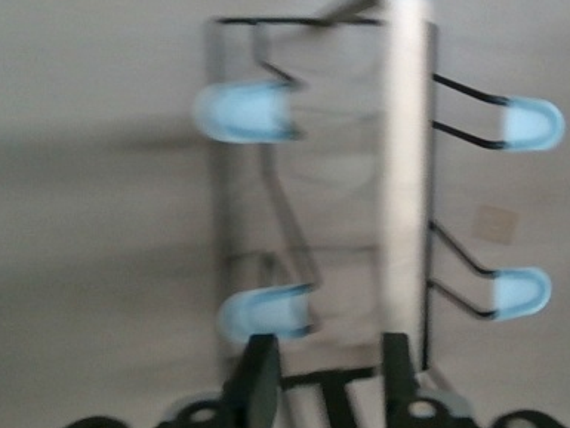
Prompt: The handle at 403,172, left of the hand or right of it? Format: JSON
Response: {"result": "right"}

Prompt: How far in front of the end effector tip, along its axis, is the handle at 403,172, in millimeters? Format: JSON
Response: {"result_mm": 42}

